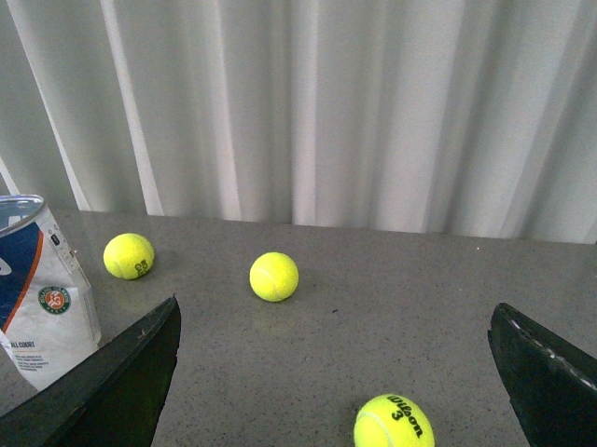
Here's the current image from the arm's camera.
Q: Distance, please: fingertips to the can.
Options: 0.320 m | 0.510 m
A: 0.320 m
